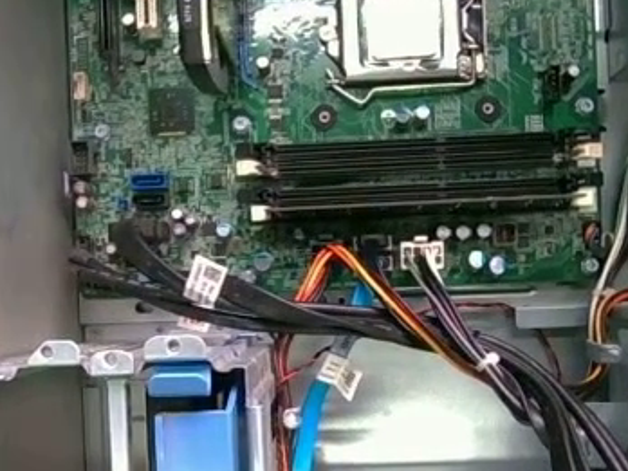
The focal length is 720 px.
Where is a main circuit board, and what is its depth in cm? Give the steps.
Location: (320, 56)
Edge pixels: (70, 82), (595, 73)
Size in pixels = sqrt((595 - 70)^2 + (82 - 73)^2) = 525 px
True size: about 24.4 cm
Distance = focal length * true size / size in pixels = 720 * 24.4 / 525 = 33.5 cm
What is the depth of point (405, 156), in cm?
32.3
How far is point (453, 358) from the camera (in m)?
0.28
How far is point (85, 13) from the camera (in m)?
0.34
